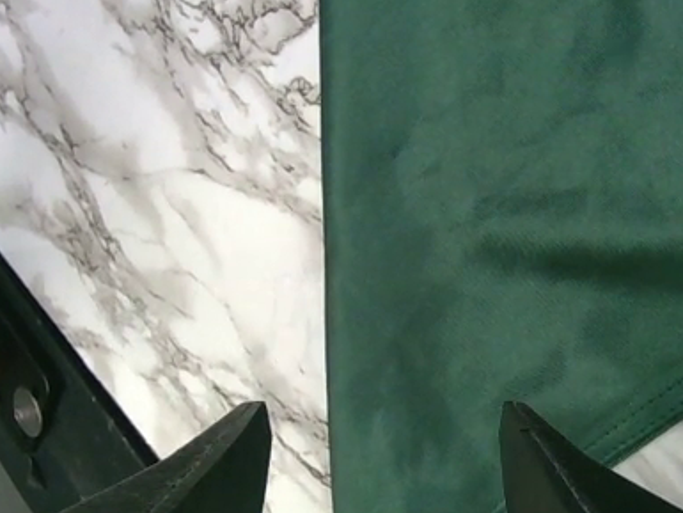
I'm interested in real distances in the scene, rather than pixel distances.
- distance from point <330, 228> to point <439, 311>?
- 2.0 inches
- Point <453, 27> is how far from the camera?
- 8.2 inches
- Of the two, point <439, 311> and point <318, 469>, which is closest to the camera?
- Point <439, 311>
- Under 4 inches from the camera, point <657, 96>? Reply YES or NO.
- NO
